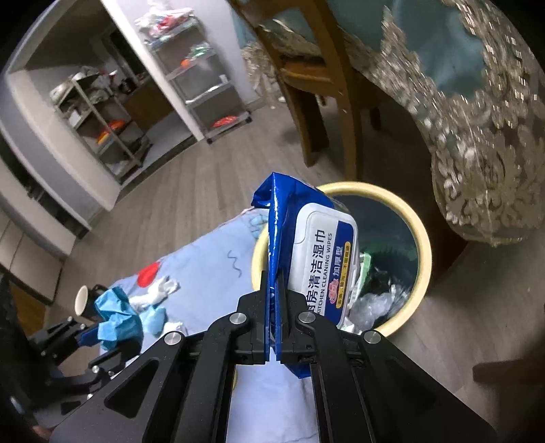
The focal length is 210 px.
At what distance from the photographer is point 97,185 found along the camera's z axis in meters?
1.436

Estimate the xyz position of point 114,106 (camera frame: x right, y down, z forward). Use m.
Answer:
(-2.121, -1.581, 1.860)

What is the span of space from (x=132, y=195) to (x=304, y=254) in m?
1.811

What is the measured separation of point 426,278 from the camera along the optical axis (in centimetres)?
20.2

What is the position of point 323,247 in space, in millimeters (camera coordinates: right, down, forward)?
(31, 14, 127)

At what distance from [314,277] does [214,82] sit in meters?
1.449

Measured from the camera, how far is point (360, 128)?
0.367 metres

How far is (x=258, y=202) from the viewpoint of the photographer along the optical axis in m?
0.152

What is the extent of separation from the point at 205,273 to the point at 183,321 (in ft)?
0.342

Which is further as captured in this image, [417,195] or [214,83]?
[214,83]

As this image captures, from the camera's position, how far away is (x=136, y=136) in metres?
1.976

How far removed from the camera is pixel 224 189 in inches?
36.38

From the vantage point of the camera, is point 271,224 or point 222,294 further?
point 222,294

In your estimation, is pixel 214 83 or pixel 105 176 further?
pixel 105 176

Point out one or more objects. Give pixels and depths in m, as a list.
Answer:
- round yellow-rimmed bin (422,259): 0.218 m
- glossy blue wipes pack (317,259): 0.125 m

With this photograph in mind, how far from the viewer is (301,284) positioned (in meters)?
0.121

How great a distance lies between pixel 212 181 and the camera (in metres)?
1.012

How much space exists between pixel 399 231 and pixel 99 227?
2220mm
